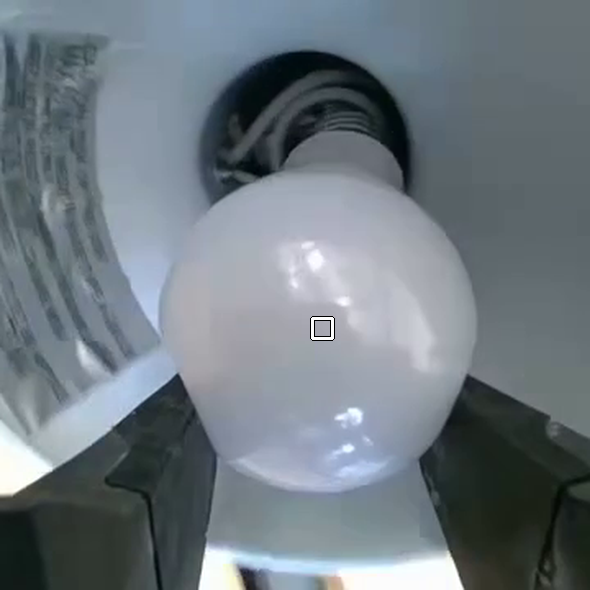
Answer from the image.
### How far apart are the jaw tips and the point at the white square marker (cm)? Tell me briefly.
Estimated at 4.0 centimetres.

